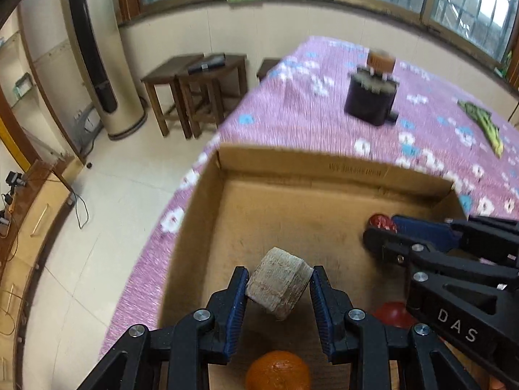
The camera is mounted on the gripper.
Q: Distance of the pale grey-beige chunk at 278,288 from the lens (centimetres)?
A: The camera is 9.9 centimetres from the pale grey-beige chunk at 278,288.
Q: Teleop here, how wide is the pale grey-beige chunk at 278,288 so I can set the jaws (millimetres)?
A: 26 millimetres or so.
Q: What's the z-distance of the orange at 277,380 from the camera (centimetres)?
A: Depth: 8.3 centimetres.
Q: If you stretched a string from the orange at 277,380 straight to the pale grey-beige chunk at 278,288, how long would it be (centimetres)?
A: I'd say 4.5 centimetres.
